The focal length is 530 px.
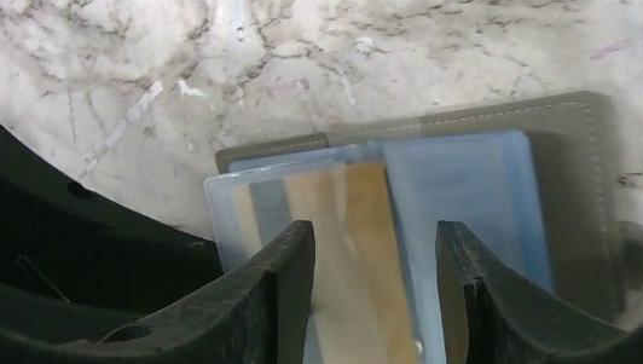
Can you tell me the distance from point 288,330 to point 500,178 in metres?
0.085

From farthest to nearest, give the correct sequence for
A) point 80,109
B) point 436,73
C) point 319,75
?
point 80,109
point 319,75
point 436,73

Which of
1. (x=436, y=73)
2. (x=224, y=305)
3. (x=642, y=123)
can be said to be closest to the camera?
(x=224, y=305)

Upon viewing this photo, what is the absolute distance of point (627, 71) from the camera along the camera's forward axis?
0.137 meters

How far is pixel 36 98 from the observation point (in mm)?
331

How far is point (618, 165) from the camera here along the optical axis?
14.4 cm

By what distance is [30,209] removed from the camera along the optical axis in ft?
0.603

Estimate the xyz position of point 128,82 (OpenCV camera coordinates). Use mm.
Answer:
(-94, -49, 275)

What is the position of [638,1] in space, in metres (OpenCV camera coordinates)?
(0.087, -0.050, 0.131)

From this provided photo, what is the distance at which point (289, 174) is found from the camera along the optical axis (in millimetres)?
185

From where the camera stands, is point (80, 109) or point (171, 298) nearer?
point (171, 298)

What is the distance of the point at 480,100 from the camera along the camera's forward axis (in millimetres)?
166

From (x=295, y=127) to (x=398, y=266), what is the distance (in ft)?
0.231

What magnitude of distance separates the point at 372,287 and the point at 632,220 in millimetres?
91

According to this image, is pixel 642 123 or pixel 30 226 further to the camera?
pixel 30 226

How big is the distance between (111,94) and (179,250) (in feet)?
0.414

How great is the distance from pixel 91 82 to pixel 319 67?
151mm

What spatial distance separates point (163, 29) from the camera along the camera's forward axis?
0.819 feet

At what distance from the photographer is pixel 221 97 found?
23.8 cm

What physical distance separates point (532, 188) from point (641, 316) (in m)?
0.053

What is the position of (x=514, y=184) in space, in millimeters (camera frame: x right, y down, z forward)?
(61, 1, 158)

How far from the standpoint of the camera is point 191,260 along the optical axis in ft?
0.652

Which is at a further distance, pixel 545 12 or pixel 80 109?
pixel 80 109
